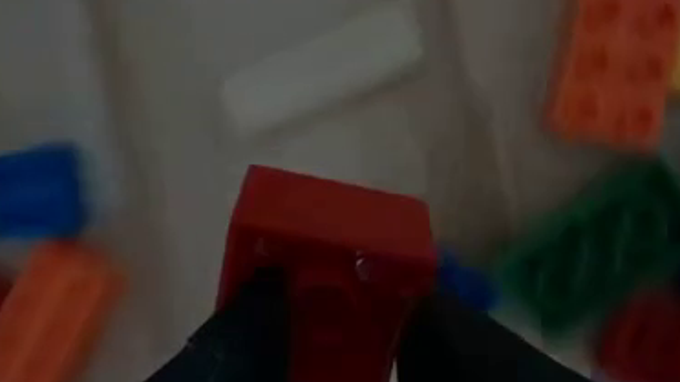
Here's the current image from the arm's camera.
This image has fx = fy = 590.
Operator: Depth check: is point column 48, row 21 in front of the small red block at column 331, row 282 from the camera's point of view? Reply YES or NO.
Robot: NO.
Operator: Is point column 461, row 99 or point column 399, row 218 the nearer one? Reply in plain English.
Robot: That would be point column 399, row 218.
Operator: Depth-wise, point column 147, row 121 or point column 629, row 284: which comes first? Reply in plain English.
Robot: point column 629, row 284
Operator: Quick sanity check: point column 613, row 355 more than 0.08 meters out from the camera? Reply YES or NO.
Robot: YES.
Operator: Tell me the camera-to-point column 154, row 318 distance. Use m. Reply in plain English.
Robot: Close to 0.230 meters.
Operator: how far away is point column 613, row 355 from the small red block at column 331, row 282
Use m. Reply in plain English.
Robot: Straight line: 0.144 meters.
